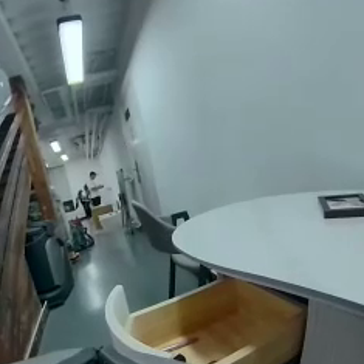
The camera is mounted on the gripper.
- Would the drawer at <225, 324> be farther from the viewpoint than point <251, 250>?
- Yes.
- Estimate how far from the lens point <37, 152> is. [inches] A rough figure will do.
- Point <37, 152> sits about 91 inches away.
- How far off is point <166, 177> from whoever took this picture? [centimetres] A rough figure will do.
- About 244 centimetres from the camera.
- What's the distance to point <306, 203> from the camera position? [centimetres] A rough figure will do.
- 66 centimetres.
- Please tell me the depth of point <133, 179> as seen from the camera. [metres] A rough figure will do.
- About 3.92 metres from the camera.
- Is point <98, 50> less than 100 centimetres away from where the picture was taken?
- No.
